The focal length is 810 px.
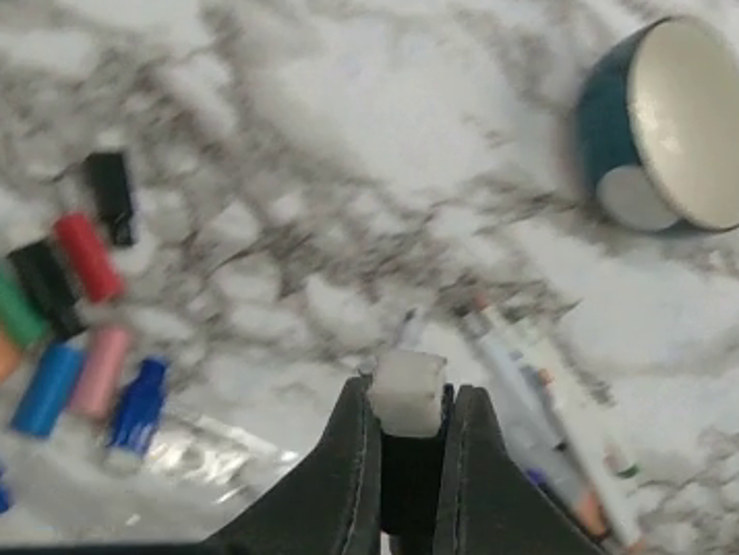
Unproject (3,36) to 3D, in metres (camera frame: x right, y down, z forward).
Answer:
(-0.124, -0.082, 0.294)

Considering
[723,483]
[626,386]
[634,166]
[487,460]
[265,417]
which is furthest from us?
[723,483]

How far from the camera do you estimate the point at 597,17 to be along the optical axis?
1.534 feet

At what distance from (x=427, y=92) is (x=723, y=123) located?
166 mm

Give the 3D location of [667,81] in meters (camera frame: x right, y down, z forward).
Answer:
(0.149, -0.098, 0.393)

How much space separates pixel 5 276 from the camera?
273 mm

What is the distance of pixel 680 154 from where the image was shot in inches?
15.23

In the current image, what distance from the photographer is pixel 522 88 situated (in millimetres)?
423

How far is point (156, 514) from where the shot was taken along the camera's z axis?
0.289 metres

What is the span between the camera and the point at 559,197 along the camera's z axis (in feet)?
1.386

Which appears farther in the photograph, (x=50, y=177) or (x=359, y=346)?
(x=359, y=346)

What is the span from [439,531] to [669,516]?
0.390 meters

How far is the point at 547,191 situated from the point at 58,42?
23.6 centimetres

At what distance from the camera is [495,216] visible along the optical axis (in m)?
0.397

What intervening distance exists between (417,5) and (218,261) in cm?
16.8

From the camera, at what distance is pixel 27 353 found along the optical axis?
278 mm

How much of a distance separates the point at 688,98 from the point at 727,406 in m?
0.189

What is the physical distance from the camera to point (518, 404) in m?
0.369

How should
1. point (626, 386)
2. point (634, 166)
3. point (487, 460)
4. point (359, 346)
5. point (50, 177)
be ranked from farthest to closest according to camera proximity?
1. point (626, 386)
2. point (634, 166)
3. point (359, 346)
4. point (50, 177)
5. point (487, 460)

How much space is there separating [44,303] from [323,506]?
20.9cm

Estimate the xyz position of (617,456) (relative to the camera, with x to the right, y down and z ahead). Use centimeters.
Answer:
(12.6, 9.1, 39.8)

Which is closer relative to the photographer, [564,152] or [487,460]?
[487,460]

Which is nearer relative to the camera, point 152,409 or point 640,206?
point 152,409
